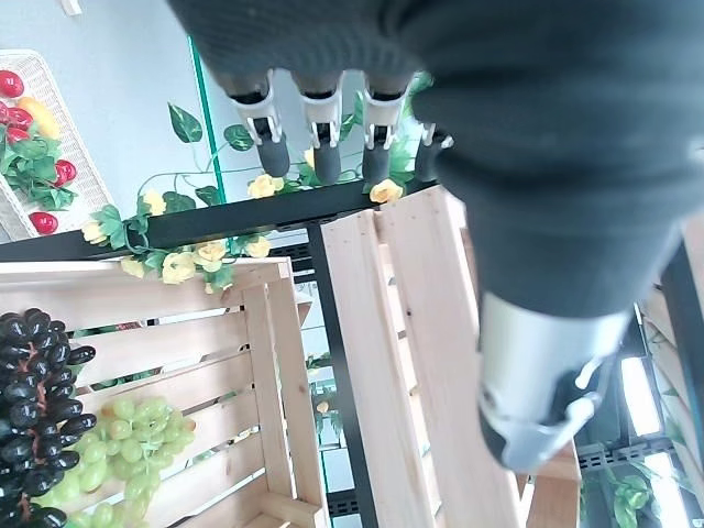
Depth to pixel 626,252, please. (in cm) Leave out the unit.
5.8
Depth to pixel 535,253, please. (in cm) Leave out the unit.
6.3
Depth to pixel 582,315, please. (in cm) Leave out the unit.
6.6
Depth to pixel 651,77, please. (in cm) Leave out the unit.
4.2
